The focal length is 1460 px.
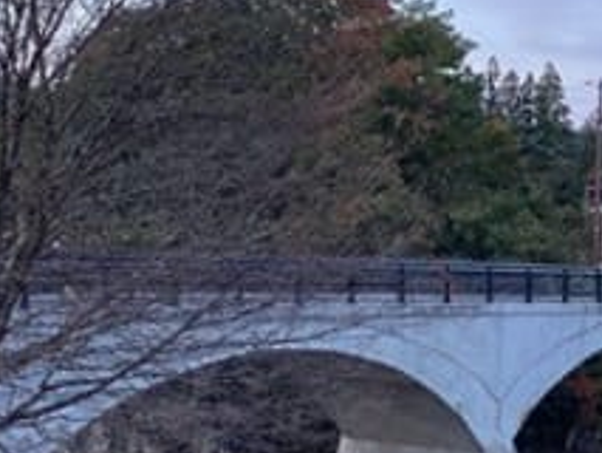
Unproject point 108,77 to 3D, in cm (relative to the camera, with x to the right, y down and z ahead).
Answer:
(-143, -110, 1078)

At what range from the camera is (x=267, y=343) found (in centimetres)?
1267

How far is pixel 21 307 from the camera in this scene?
38.0 feet

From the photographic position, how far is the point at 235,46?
11.1m

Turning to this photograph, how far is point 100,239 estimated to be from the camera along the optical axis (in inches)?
458

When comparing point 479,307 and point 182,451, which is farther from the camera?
point 182,451

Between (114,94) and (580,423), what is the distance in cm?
2757

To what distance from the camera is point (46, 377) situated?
11.3m

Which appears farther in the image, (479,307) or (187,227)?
(479,307)

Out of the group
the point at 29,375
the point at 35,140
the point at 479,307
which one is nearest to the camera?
the point at 35,140

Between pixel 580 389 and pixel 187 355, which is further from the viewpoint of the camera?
pixel 580 389

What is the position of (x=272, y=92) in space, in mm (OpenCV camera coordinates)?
(-224, -1049, 11379)

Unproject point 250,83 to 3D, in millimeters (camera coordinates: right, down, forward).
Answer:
(-400, -1114, 11360)

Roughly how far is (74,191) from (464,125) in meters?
29.4

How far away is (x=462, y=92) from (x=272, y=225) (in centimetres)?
2840

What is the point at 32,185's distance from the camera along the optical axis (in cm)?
1049

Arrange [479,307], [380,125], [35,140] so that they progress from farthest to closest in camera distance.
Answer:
[380,125]
[479,307]
[35,140]

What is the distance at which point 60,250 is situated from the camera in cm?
1152

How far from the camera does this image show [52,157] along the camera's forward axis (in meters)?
10.6

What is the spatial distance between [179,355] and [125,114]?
218 centimetres

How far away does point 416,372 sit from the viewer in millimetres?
25701

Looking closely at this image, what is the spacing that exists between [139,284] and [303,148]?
179cm

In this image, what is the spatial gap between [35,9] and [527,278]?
788 inches
